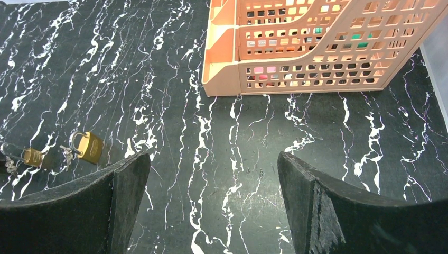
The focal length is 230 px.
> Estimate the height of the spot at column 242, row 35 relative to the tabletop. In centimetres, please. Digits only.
6.6
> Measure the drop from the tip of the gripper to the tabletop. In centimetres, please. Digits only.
23.1
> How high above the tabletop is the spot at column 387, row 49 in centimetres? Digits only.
9.9
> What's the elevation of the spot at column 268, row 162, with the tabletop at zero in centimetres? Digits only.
0.0
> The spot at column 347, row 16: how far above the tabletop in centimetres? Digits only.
16.2
